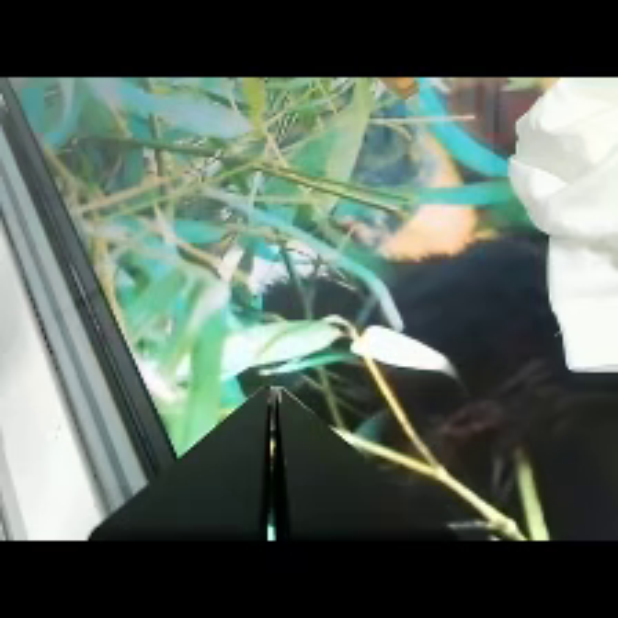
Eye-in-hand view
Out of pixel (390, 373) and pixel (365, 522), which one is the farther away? Pixel (390, 373)
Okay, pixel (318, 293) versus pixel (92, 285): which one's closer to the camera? Pixel (318, 293)
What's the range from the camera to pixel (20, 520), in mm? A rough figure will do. 539 millimeters
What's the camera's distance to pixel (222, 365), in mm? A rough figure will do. 553 millimeters
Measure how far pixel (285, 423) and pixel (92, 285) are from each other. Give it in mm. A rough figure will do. 554 millimeters
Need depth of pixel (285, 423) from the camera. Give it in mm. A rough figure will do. 135 millimeters
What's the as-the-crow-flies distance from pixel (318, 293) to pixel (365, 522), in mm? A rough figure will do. 467 millimeters
